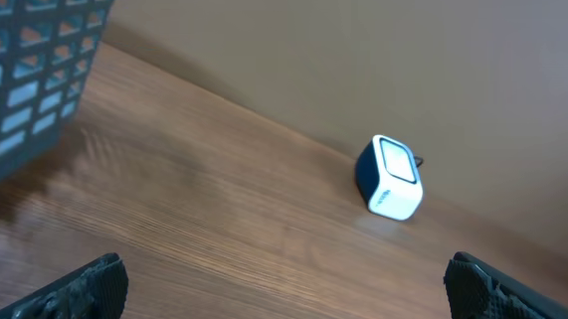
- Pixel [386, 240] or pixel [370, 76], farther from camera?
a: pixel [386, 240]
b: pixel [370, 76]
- b
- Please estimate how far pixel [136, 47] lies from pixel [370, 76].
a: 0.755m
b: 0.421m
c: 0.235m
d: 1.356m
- b
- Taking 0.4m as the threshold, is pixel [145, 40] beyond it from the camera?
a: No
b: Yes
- b
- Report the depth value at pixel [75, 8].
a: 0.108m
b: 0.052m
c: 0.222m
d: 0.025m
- c
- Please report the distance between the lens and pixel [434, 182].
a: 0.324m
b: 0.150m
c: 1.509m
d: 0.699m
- d
